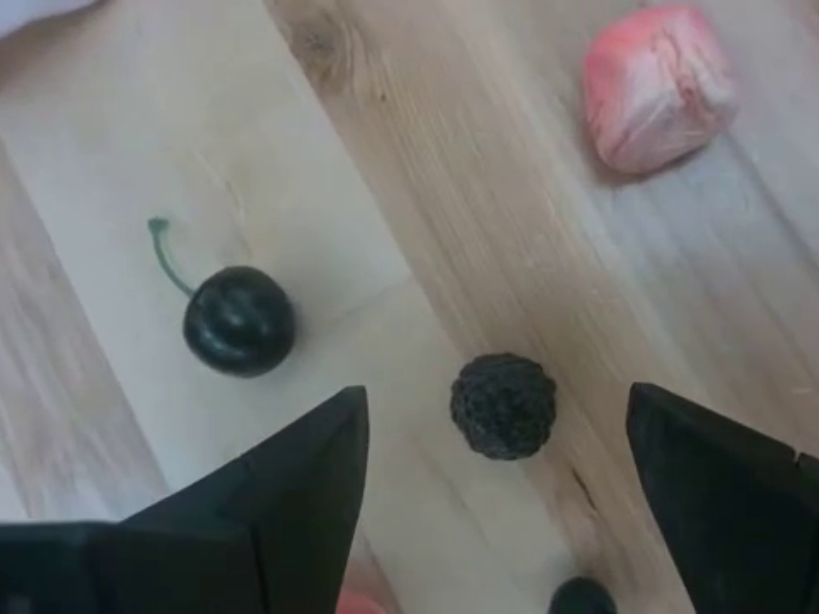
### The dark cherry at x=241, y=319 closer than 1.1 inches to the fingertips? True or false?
False.

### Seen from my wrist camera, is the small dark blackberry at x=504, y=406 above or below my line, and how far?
0.2 inches down.

